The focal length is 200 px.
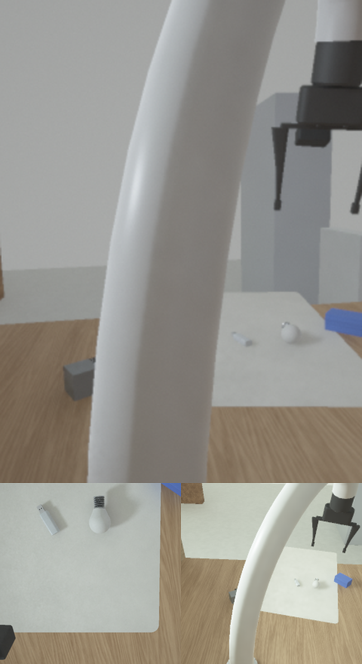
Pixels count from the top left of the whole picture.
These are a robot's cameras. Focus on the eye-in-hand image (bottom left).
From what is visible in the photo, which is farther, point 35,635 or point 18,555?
point 35,635

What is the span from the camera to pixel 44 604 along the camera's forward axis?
0.357 meters

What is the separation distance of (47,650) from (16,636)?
0.063m

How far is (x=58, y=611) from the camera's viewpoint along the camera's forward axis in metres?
0.357

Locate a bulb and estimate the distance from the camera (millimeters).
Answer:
(99, 516), 280 millimeters

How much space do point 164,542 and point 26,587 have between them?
24.2 centimetres

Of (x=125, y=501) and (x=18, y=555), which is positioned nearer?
(x=125, y=501)

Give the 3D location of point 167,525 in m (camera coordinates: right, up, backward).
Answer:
(0.116, 0.072, -0.299)

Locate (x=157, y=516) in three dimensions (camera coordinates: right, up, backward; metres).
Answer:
(0.101, 0.085, -0.297)

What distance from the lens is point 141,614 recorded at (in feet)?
1.109

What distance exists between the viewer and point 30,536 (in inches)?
13.04

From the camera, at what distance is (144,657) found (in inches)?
14.05

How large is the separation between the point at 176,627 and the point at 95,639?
14.3cm

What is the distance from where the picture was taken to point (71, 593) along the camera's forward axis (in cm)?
34.5

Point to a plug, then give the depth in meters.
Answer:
[48,520], 0.310 meters

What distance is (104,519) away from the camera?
280mm

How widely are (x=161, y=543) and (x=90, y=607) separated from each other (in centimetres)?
15.7

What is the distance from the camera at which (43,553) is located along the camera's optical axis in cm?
33.5

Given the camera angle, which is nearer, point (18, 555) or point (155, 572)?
point (155, 572)
